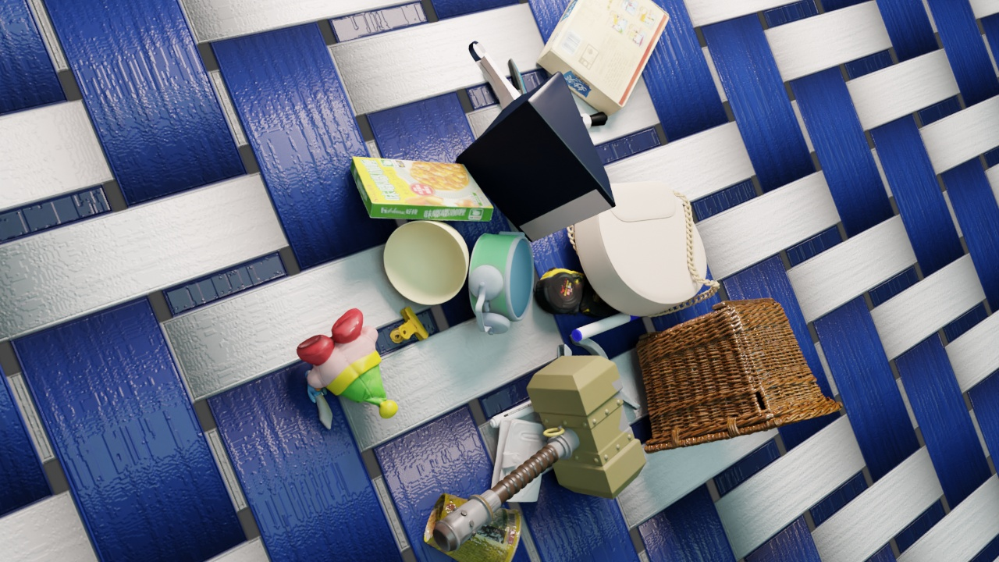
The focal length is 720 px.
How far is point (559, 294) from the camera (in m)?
1.067
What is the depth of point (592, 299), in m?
1.096
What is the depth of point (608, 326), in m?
1.102
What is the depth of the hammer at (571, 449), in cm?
94.2
